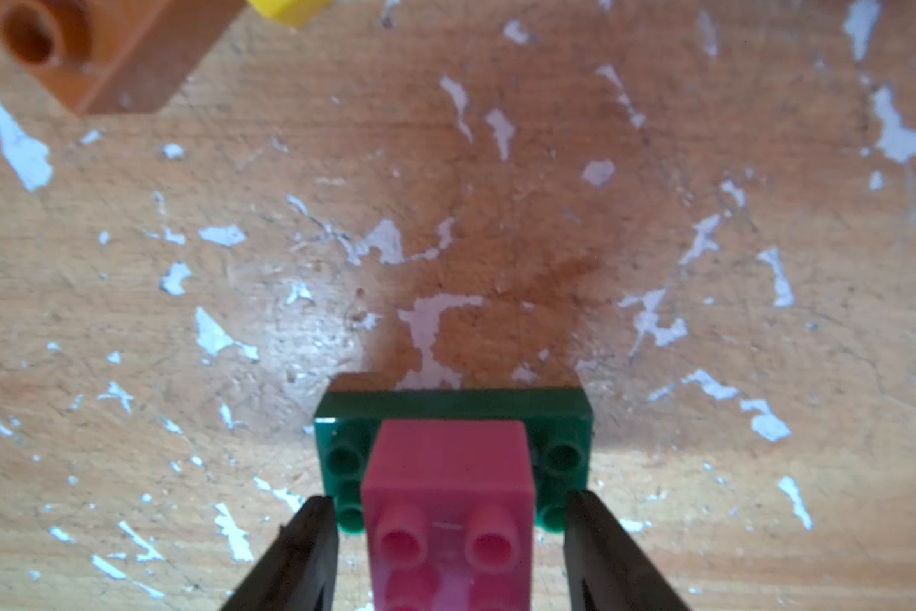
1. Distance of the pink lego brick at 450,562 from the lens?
About 80 mm
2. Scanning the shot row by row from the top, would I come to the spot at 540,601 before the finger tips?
No
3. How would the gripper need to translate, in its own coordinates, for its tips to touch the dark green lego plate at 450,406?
Left: 1 mm / up: 18 mm / forward: 13 mm
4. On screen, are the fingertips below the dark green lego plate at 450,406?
Yes
